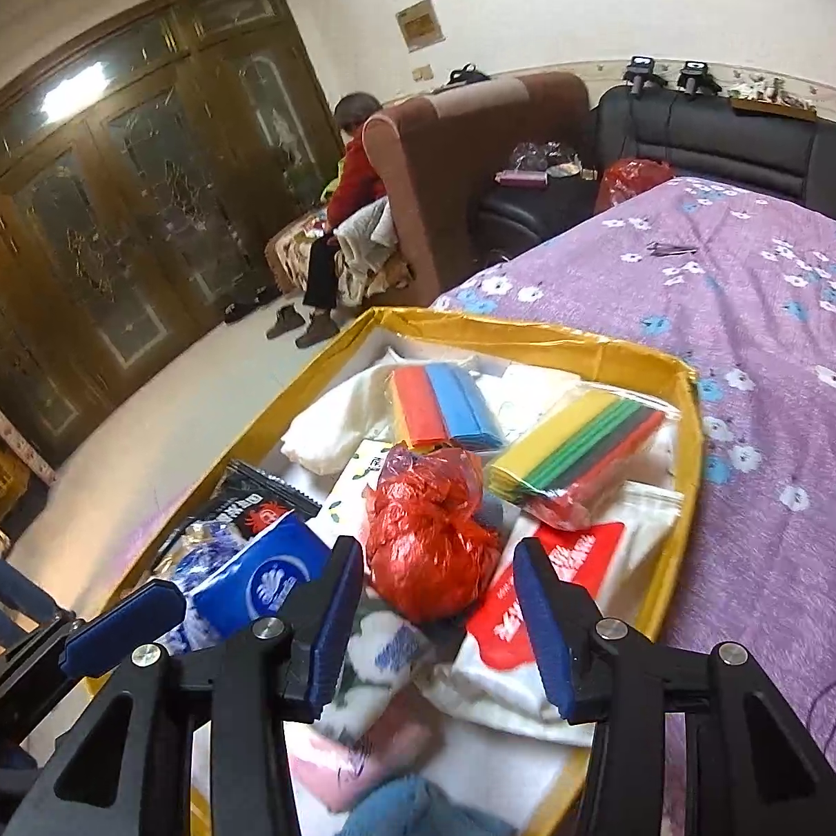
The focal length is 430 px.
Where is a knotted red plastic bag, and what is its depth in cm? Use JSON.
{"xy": [428, 545], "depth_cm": 14.5}
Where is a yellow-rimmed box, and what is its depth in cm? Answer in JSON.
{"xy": [510, 332], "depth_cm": 25.8}
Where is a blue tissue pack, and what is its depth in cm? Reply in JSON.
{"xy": [263, 581], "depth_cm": 12.8}
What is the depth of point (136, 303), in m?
2.27
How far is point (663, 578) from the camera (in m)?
0.13
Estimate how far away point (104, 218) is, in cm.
184.6
